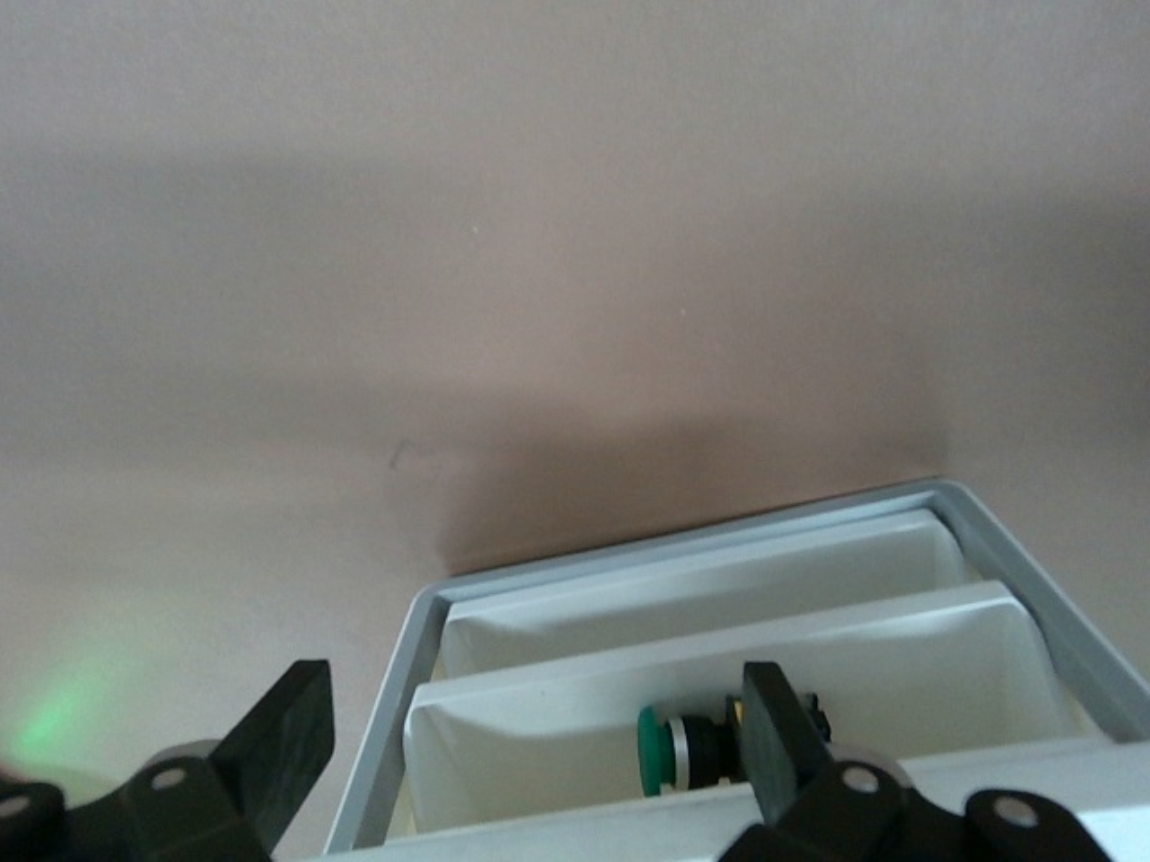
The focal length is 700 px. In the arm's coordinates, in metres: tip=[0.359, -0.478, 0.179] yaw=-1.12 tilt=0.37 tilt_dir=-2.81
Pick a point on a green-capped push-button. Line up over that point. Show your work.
Green-capped push-button: at (667, 753)
Going straight down, the gripper lands at: (574, 397)
Gap right in the picture ≈ 0.042 m
Gap up in the picture ≈ -0.114 m
Picture right, in the arm's axes = (cos(yaw), sin(yaw)) = (cos(-1.12), sin(-1.12)) = (0.436, -0.900)
Picture up, in the arm's axes = (-sin(yaw), cos(yaw)) = (0.900, 0.436)
Move = gap right · picture right + gap up · picture up = 0.042 · (0.436, -0.900) + (-0.114) · (0.900, 0.436) = (-0.084, -0.088) m
Goal = tip + move = (0.359, -0.478) + (-0.084, -0.088) = (0.275, -0.566) m
Length of the move = √((-0.084)² + (-0.088)²) = 0.122 m
Already lined up (within 0.02 m)? 0.122 ≥ 0.02, so no
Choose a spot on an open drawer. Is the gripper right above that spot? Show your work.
Open drawer: at (717, 656)
Going straight down, the gripper lands at: (574, 397)
Gap right in the picture ≈ 0.062 m
Gap up in the picture ≈ -0.078 m
Picture right, in the arm's axes = (cos(yaw), sin(yaw)) = (cos(-1.12), sin(-1.12)) = (0.436, -0.900)
Picture up, in the arm's axes = (-sin(yaw), cos(yaw)) = (0.900, 0.436)
Move = gap right · picture right + gap up · picture up = 0.062 · (0.436, -0.900) + (-0.078) · (0.900, 0.436) = (-0.043, -0.090) m
Goal = tip + move = (0.359, -0.478) + (-0.043, -0.090) = (0.316, -0.568) m
Length of the move = √((-0.043)² + (-0.090)²) = 0.100 m
Lined up (within 0.02 m)? 0.100 ≥ 0.02, so no
